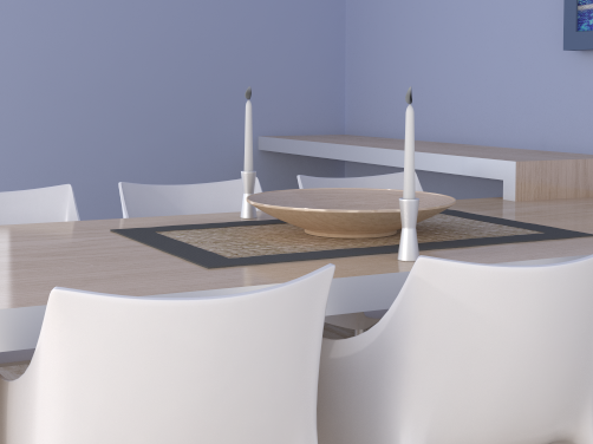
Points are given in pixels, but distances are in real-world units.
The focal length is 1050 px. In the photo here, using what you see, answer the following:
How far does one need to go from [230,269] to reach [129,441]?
1.82 ft

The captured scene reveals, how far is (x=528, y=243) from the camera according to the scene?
7.66 ft

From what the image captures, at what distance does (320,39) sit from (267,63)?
11.9 inches

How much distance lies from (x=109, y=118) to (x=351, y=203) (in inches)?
81.2

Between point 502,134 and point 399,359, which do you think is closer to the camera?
point 399,359

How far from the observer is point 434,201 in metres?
2.55

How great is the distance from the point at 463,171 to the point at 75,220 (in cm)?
129

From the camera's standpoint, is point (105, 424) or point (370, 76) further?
point (370, 76)

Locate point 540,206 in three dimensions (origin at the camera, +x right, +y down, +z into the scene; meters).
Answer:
(0.72, -0.05, 3.08)

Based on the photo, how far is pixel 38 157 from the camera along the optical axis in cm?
434

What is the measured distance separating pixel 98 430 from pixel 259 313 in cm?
27

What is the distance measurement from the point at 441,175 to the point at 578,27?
3.41 ft

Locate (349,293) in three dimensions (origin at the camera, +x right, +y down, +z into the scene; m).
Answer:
(0.10, 0.13, 1.92)

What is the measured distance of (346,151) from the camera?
4091 mm

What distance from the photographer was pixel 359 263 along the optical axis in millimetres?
2061

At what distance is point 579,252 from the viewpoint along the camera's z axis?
2219 mm

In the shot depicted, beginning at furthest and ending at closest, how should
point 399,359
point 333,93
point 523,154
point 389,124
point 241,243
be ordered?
point 333,93, point 389,124, point 523,154, point 241,243, point 399,359

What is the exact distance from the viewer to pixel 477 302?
172 cm

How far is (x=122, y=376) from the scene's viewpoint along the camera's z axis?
1.46 metres

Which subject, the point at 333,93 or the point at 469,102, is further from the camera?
the point at 333,93

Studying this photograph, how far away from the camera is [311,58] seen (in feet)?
16.0

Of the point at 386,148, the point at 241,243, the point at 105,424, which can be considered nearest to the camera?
the point at 105,424

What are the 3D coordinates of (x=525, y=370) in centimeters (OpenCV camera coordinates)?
(38, 25, 178)
